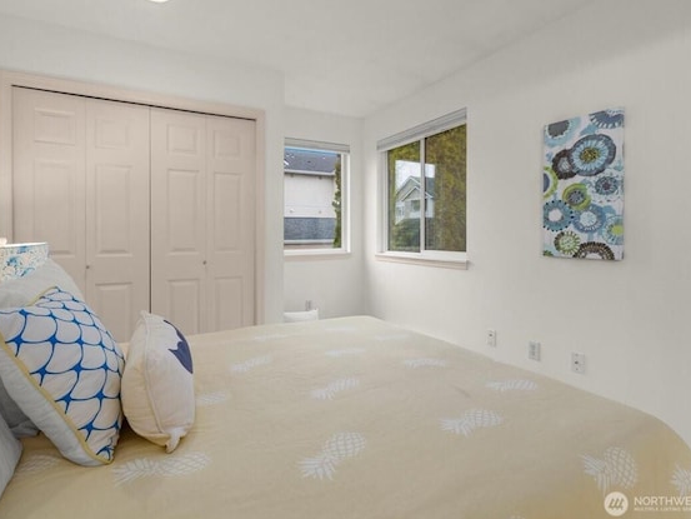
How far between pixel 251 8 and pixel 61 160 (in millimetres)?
1631

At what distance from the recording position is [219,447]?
876mm

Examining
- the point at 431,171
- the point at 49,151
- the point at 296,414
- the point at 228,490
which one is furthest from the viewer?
the point at 431,171

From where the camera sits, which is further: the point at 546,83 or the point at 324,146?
the point at 324,146

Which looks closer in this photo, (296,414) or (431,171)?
(296,414)

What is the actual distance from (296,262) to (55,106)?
250 cm

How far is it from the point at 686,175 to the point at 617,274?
23.9 inches

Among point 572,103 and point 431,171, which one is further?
point 431,171

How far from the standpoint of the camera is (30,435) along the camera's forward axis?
865 mm

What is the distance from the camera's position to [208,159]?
3045 millimetres

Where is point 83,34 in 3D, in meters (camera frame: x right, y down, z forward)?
(-1.81, -1.55, 2.55)

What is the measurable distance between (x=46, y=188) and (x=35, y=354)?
236cm

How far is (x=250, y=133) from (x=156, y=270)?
135 centimetres

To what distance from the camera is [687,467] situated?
105 cm

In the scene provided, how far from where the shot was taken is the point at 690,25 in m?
2.04

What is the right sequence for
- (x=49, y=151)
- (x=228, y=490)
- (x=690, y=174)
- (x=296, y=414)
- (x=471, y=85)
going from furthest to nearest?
(x=471, y=85)
(x=49, y=151)
(x=690, y=174)
(x=296, y=414)
(x=228, y=490)

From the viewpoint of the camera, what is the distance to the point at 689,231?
2.06m

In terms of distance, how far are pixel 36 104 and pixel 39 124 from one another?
13 centimetres

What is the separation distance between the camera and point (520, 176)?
2.85 metres

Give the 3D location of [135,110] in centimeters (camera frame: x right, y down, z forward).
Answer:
(-155, -109, 275)

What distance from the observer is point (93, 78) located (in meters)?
2.59

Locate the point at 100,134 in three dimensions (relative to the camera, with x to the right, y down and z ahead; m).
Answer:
(-1.74, -0.89, 2.65)

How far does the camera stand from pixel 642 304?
88.5 inches
